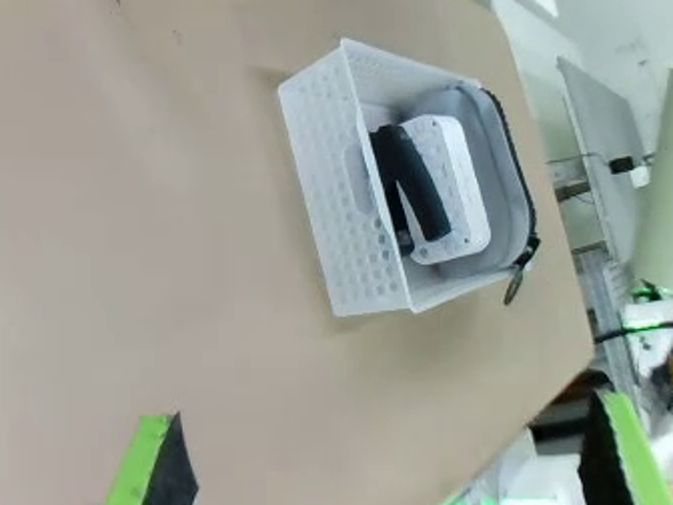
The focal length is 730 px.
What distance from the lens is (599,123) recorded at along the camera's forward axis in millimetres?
2136

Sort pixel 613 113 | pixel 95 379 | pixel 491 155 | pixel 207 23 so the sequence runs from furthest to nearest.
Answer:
1. pixel 613 113
2. pixel 491 155
3. pixel 207 23
4. pixel 95 379

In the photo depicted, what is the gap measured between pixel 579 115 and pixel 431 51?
1.225 meters

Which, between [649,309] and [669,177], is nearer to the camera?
[669,177]

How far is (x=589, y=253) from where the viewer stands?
2.228 metres

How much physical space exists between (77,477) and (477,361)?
1.629 feet

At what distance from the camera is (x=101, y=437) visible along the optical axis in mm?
364

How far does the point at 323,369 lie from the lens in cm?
53.6

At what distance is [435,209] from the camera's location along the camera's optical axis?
629mm

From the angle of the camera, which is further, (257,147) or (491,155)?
(491,155)

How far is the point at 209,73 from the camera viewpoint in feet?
1.674

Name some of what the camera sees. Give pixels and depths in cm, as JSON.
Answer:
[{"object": "basket", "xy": [341, 191], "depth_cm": 54.5}]

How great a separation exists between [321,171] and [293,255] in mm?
69

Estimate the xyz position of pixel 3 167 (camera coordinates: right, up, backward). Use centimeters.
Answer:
(-17.4, 4.2, -35.1)

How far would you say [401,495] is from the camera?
58.1cm

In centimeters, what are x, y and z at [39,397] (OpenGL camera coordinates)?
(-14.8, -7.4, -33.9)

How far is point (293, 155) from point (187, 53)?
12.2 centimetres

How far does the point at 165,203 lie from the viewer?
1.458 ft
